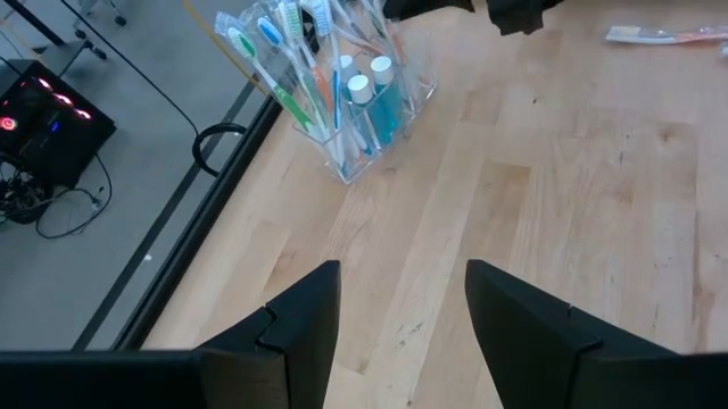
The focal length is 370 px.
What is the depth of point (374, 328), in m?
0.350
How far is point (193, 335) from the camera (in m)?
0.398
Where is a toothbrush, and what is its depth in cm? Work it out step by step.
Pixel: (241, 43)
Opposite edges: (228, 28), (314, 131)
Span in pixels = sqrt((314 - 228)**2 + (131 - 28)**2) = 134 px
Real span ~ 12.6 cm
Distance = focal length * real span / span in pixels = 370 * 12.6 / 134 = 34.8 cm
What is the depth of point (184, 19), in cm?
264.0
